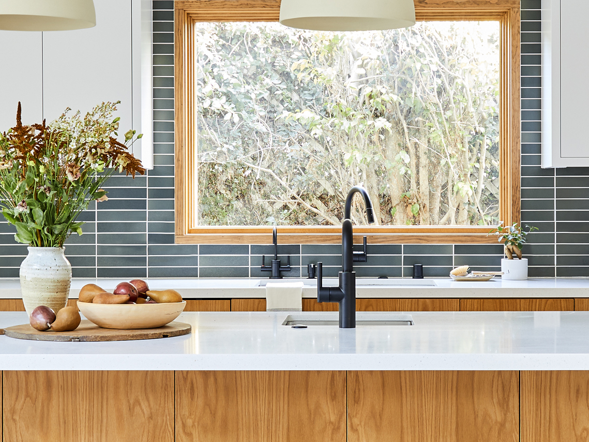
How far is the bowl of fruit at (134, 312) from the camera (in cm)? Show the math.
Edges: (77, 304), (185, 304)
Real size ≈ 27.4 cm
Size in the image = 185 - 77 = 108 px
Focal length ≈ 1090 px
Depth = focal length * real size / size in the image = 1090 * 27.4 / 108 = 276.5 cm
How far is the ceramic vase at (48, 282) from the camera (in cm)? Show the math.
Edges: (31, 245), (31, 311)
Real size ≈ 17.5 cm
Size in the image = 311 - 245 = 66 px
Depth = focal length * real size / size in the image = 1090 * 17.5 / 66 = 289.0 cm
